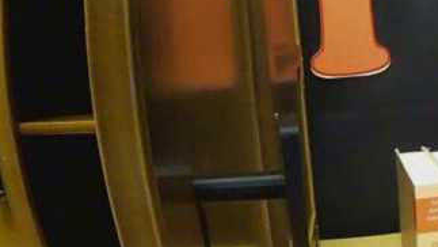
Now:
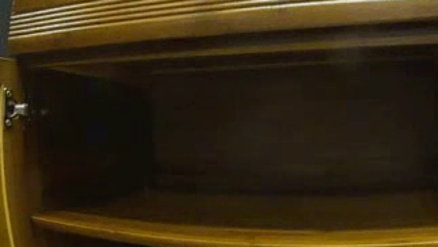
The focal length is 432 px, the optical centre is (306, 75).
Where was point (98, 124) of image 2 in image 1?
out of view
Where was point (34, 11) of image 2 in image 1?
out of view
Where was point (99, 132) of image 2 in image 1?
out of view
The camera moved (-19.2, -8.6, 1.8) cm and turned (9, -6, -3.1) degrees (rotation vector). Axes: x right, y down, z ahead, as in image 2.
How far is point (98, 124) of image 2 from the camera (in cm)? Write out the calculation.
Match in image 1: out of view, so can't triangulate
Depth ≈ 64.9 cm
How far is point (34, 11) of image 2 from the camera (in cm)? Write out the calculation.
Match in image 1: out of view, so can't triangulate
Depth ≈ 45.2 cm
